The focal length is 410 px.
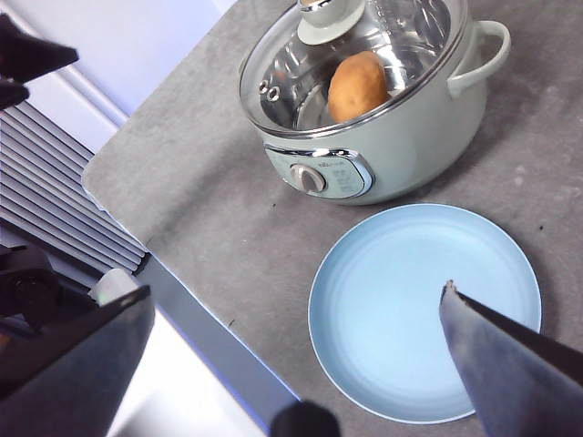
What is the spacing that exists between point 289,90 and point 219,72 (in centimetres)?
34.7

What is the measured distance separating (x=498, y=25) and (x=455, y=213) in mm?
167

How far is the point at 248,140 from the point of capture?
631 mm

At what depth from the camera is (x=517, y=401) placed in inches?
3.74

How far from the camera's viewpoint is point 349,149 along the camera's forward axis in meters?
0.372

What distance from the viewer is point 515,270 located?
349 mm

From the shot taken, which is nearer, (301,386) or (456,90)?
(456,90)

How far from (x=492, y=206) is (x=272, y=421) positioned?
357 mm

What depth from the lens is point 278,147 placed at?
1.334 ft

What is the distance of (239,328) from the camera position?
46.3 cm

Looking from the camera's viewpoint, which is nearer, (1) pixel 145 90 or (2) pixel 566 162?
(2) pixel 566 162

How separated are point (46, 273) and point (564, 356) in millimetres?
542

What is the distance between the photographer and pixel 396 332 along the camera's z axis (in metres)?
0.376

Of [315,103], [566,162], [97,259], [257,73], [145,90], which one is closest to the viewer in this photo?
[566,162]

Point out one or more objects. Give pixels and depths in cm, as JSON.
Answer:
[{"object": "plate", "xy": [424, 310], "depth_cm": 37.5}]

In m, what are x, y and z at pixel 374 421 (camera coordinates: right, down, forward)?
(0.065, 0.173, 0.350)

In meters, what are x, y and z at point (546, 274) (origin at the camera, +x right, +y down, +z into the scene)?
(0.209, 0.049, 0.350)

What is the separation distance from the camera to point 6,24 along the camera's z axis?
0.326m
